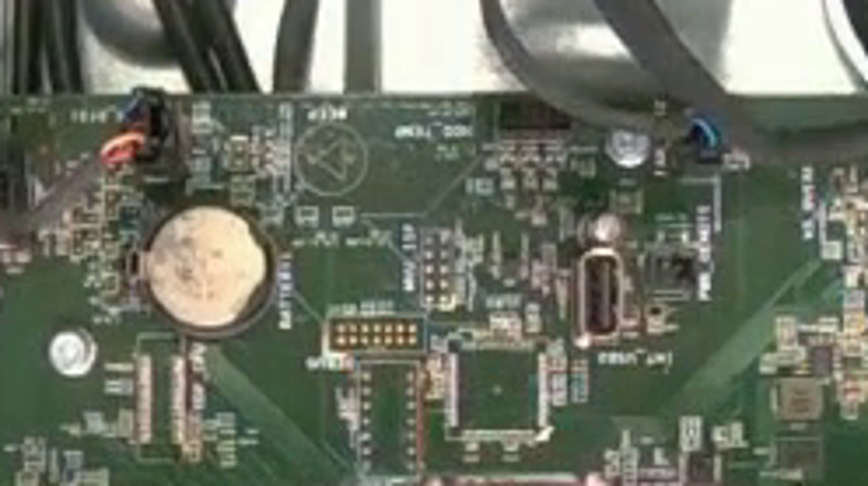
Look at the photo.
[request] Suppose someone pokes the green motherboard near (820, 379) so it slides right in the picture; does it go away from the centre or toward the centre of the frame?
[reply] Away from the centre.
[request] Does the round silver coin battery near (194, 263) come before or after the image centre in a right-to-left scan?
[reply] After.
[request] Suppose the right side of the image were blacked out. Would the round silver coin battery near (194, 263) be hidden?
[reply] No.
